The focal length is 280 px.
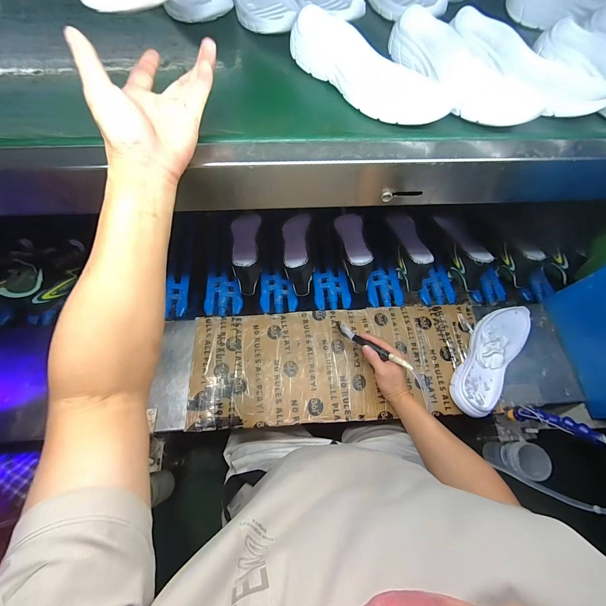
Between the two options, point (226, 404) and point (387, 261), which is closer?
point (226, 404)

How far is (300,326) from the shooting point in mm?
661

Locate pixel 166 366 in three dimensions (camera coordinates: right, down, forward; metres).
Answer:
(-0.299, 0.140, 0.622)

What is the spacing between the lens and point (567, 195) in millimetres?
524

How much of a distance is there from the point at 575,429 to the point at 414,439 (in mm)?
281

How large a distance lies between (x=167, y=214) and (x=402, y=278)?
638 millimetres

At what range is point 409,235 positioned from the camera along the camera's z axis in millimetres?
750

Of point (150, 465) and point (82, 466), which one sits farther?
point (150, 465)

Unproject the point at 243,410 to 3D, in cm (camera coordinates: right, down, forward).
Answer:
(-12.4, 22.2, 58.6)

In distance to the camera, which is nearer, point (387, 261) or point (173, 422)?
point (173, 422)

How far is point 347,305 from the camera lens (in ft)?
2.43

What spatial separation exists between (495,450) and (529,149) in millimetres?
662

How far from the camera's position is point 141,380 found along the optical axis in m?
0.30

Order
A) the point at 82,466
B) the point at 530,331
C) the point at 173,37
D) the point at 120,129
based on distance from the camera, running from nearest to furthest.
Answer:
the point at 82,466
the point at 120,129
the point at 173,37
the point at 530,331

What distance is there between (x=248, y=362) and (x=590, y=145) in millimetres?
666

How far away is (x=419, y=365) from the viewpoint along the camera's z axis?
0.64 metres

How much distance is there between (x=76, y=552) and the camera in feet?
0.59

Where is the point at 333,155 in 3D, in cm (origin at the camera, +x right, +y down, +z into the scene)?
(3.9, -18.6, 35.7)

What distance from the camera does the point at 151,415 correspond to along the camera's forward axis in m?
0.58

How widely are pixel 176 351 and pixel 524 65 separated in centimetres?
80.8

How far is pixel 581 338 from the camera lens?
75.6 cm

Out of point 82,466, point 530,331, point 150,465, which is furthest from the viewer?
point 530,331

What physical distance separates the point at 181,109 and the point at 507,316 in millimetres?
777
